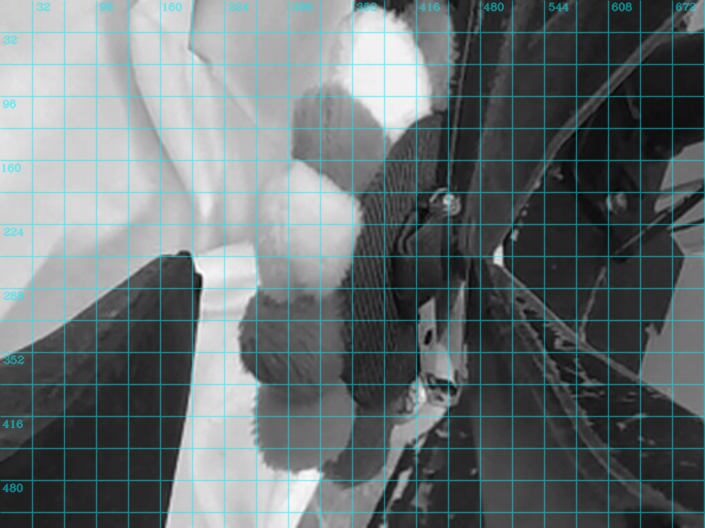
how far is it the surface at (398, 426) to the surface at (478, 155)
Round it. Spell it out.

four centimetres

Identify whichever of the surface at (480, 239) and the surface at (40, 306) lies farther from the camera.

the surface at (40, 306)

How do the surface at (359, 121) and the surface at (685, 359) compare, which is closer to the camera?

the surface at (359, 121)

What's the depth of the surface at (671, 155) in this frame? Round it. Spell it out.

fifty-eight centimetres

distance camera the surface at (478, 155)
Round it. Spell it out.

fifteen centimetres

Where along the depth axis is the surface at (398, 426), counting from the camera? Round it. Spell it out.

fifteen centimetres

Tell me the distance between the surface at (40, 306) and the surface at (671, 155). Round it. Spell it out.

forty centimetres

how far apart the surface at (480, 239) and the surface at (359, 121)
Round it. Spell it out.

four centimetres

